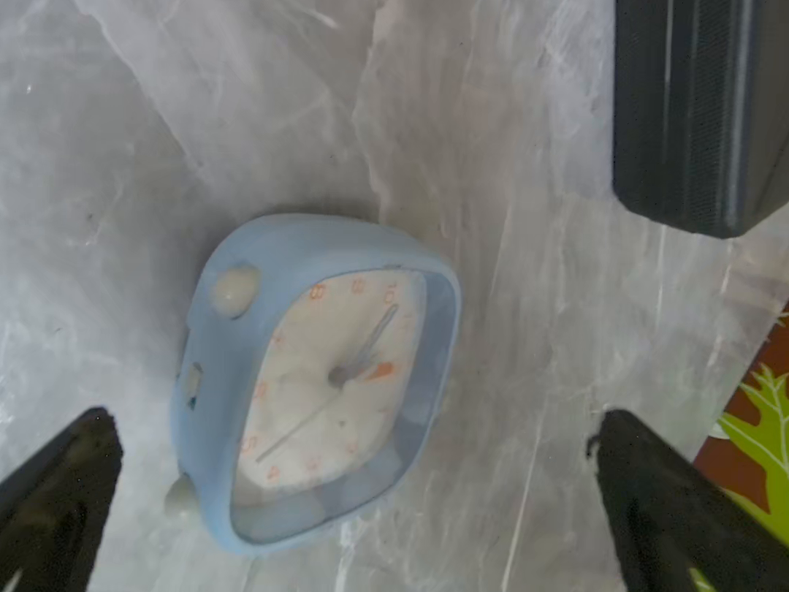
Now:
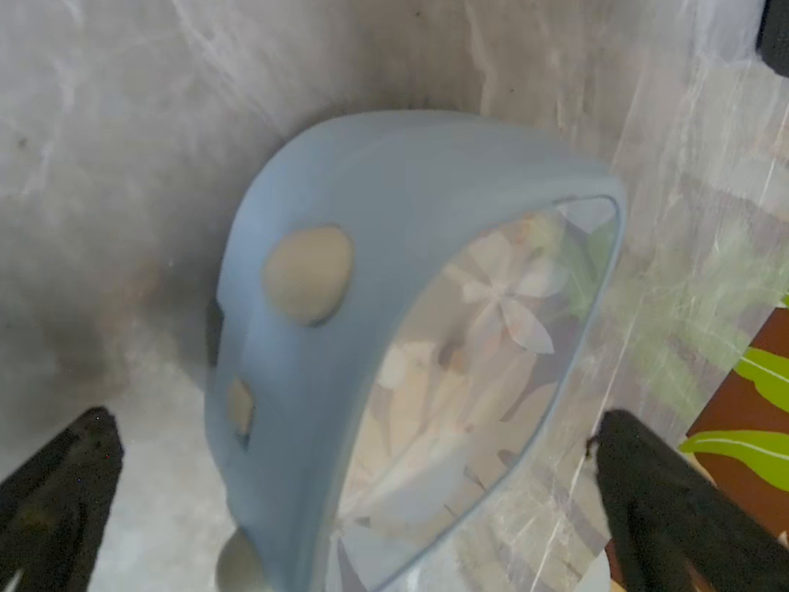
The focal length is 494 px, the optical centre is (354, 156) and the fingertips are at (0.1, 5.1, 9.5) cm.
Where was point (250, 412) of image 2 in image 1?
[198, 380]
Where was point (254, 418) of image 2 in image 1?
[201, 385]
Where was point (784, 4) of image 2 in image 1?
[621, 160]
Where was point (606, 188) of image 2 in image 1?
[434, 267]
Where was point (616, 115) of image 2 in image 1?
[492, 232]
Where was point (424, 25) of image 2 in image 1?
[335, 163]
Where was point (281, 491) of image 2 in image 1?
[210, 431]
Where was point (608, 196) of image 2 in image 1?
[439, 274]
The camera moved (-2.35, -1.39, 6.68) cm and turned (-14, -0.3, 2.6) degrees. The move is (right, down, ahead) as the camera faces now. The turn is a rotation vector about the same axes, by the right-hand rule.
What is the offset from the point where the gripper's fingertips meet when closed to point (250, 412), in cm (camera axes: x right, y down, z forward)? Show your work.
In image 1: (198, 380)
Lens distortion: small
Without the rotation = (198, 380) rotated by (14, 0.3, -2.6) degrees = (219, 252)
Disparity in y = 252 − 412 = -160 px
Pixels from centre = 252 − 156 = 96 px
Depth = (focal length × move down − pixels from centre × move ahead) / disparity = (494 × (-1.39) − 96 × 6.68) / (-160) = (-686.66 − 641.28) / (-160) = -1327.94 / (-160) = 8.3 cm
Right of the camera ≈ -1.8 cm
Down from the camera ≈ 4.0 cm
Offset = (right, down, depth) − fingertips = (-1.8, 4.0, 8.3) − (0.1, 5.1, 9.5) = (-1.9, -1.1, -1.2) cm
Is that point where the fingertips would close? maybe
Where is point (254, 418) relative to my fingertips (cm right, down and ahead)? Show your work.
In image 1: (201, 385)
Lens distortion: small
Without the rotation = (201, 385) rotated by (14, 0.3, -2.6) degrees = (223, 257)
Disparity in y = 257 − 418 = -161 px
Pixels from centre = 257 − 156 = 101 px
Depth = (focal length × move down − pixels from centre × move ahead) / disparity = (494 × (-1.39) − 101 × 6.68) / (-161) = (-686.66 − 674.68) / (-161) = -1361.34 / (-161) = 8.5 cm
Right of the camera ≈ -1.7 cm
Down from the camera ≈ 4.2 cm
Offset = (right, down, depth) − fingertips = (-1.7, 4.2, 8.5) − (0.1, 5.1, 9.5) = (-1.8, -0.9, -1.0) cm
Is that point where the fingertips would close? maybe
